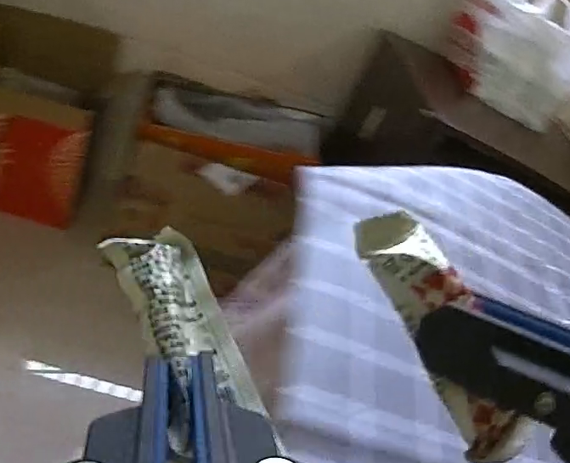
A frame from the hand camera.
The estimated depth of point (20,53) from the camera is 104.5 cm.
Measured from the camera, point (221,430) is 9.2 cm away.
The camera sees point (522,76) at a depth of 92.4 cm.
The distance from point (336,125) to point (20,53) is 74.6 cm.
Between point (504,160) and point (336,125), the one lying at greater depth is point (336,125).
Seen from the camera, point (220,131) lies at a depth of 97.1 cm.
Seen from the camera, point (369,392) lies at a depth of 22.9 cm.
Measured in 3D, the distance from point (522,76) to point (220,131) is 60.8 cm.
